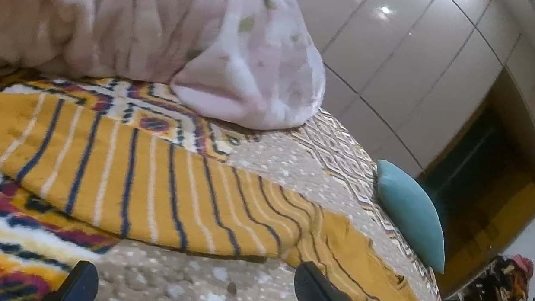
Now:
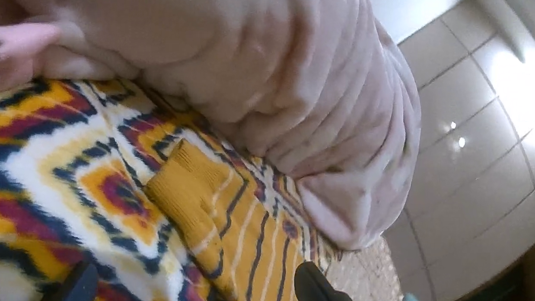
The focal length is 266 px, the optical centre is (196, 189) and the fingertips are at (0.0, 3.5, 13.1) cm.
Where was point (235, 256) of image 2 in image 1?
[57, 161]
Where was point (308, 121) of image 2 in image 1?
[116, 18]
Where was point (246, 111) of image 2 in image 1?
[49, 42]
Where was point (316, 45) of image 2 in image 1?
out of view
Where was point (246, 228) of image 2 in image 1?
[74, 135]
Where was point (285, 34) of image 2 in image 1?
out of view
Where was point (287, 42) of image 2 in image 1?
out of view
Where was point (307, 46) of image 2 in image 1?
out of view
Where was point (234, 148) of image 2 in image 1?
[69, 80]
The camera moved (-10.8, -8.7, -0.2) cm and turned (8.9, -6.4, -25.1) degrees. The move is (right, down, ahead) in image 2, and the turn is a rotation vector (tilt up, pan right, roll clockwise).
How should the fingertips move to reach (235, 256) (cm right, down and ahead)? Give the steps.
Match in image 1: (57, 161)
Lens distortion: too large to triangulate
Estimated depth ≈ 20.8 cm
Right of the camera ≈ 3.2 cm
Down from the camera ≈ 5.3 cm
From the fingertips = (right, down, depth) - fingertips = (3.2, 5.3, 20.8) - (0.0, 3.5, 13.1) = (3.2, 1.8, 7.7) cm
Would closing now pinch that exact spot? no
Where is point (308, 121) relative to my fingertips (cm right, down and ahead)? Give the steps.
Match in image 1: (116, 18)
Lens distortion: too large to triangulate
Estimated depth ≈ 27.9 cm
Right of the camera ≈ 12.8 cm
Down from the camera ≈ -7.8 cm
From the fingertips = (right, down, depth) - fingertips = (12.8, -7.8, 27.9) - (0.0, 3.5, 13.1) = (12.8, -11.3, 14.8) cm
Would closing now pinch that exact spot? no
